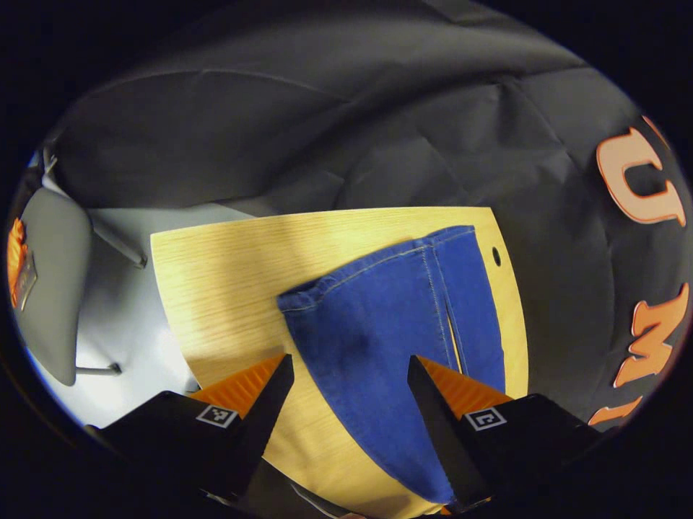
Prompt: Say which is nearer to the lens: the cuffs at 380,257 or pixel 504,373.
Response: cuffs at 380,257

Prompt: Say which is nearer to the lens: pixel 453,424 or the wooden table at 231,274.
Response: pixel 453,424

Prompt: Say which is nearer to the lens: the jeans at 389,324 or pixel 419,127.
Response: jeans at 389,324

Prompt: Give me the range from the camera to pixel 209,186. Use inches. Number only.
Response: 24.8

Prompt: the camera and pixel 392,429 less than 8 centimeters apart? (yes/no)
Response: No

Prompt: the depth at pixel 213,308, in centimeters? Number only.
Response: 14.1

